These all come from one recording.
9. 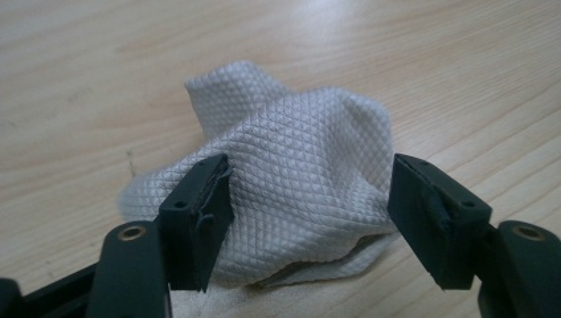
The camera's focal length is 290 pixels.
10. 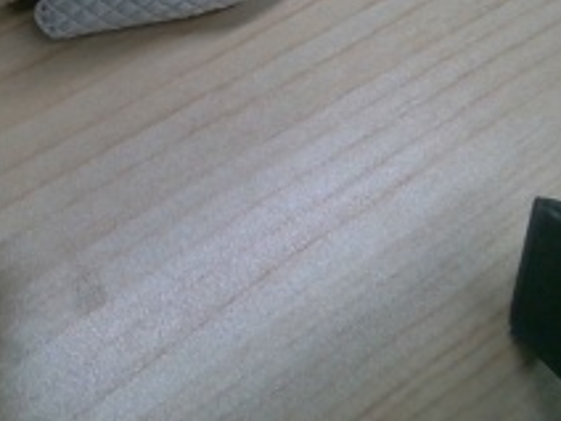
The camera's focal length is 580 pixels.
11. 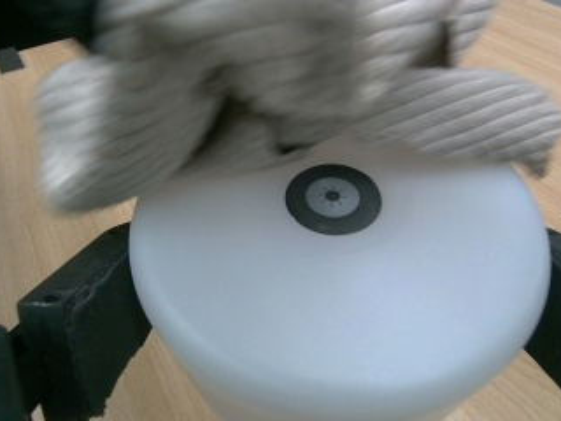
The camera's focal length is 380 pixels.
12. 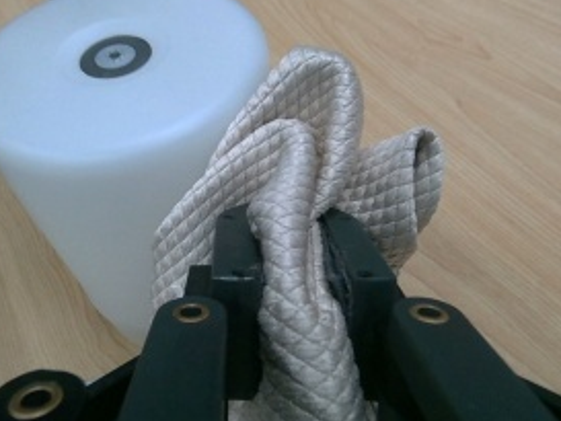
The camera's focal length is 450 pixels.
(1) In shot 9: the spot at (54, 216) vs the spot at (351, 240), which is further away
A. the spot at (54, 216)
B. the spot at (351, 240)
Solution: A.
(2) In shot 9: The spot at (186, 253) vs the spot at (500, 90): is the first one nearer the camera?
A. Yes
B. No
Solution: A.
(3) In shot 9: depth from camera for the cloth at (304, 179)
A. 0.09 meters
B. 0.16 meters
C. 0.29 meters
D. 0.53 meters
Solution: A.
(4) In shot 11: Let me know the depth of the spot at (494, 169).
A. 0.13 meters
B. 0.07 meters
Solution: B.
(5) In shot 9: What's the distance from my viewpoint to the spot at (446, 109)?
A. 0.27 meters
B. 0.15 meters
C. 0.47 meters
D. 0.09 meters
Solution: B.
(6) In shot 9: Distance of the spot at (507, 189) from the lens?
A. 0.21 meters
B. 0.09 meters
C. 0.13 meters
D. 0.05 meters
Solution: C.
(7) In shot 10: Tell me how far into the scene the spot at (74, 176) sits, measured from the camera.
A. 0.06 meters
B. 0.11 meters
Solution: B.
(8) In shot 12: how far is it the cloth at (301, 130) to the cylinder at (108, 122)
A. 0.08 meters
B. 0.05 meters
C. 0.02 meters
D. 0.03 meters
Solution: B.
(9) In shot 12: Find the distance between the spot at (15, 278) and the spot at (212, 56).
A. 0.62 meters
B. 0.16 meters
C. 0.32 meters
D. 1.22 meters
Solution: B.
